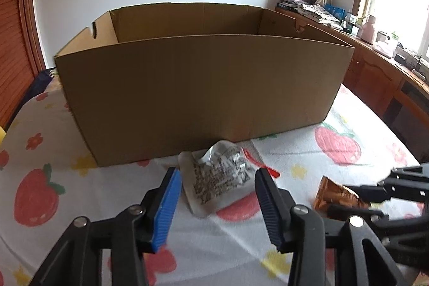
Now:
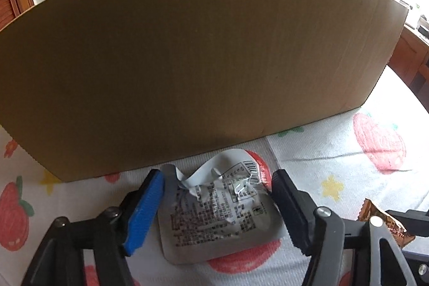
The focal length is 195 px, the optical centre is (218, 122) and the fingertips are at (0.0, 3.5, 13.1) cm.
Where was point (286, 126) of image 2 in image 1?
[264, 133]
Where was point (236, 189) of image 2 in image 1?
[234, 159]
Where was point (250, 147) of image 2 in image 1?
[240, 145]
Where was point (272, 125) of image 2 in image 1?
[254, 132]
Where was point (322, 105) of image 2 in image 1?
[290, 120]
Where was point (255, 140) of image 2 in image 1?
[243, 141]
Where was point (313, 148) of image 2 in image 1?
[284, 147]
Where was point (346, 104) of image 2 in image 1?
[309, 120]
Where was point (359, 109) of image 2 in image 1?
[320, 123]
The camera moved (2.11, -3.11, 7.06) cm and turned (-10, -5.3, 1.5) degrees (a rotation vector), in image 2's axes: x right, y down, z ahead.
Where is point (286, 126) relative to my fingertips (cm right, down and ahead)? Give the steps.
In image 1: (264, 133)
Lens distortion: small
Corrected for the turn = (264, 133) rotated by (10, 5.3, -1.5) degrees = (284, 97)
Shift in y = 97 − 126 = -29 px
Pixels from centre = 97 − 122 = -25 px
Depth = (focal length × move down − pixels from centre × move ahead) ÷ shift = (195 × (-3.11) − (-25) × 7.06) ÷ (-29) = (-606.45 − (-176.5)) ÷ (-29) = -429.95 ÷ (-29) = 14.8 cm
Right of the camera ≈ 5.3 cm
Down from the camera ≈ 0.4 cm
From the fingertips = (right, down, depth) − fingertips = (5.3, 0.4, 14.8) − (0.0, 3.5, 13.1) = (5.3, -3.1, 1.7) cm
Between the fingers? no
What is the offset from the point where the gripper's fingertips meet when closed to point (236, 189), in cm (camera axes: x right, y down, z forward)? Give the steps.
In image 1: (234, 159)
Lens distortion: small
Corrected for the turn = (234, 159) rotated by (10, 5.3, -1.5) degrees = (252, 124)
Shift in y = 124 − 189 = -65 px
Pixels from centre = 124 − 122 = 2 px
Depth = (focal length × move down − pixels from centre × move ahead) ÷ shift = (195 × (-3.11) − 2 × 7.06) ÷ (-65) = (-606.45 − 14.12) ÷ (-65) = -620.57 ÷ (-65) = 9.5 cm
Right of the camera ≈ 0.9 cm
Down from the camera ≈ 3.5 cm
From the fingertips = (right, down, depth) − fingertips = (0.9, 3.5, 9.5) − (0.0, 3.5, 13.1) = (0.9, 0.0, -3.6) cm
Between the fingers? maybe
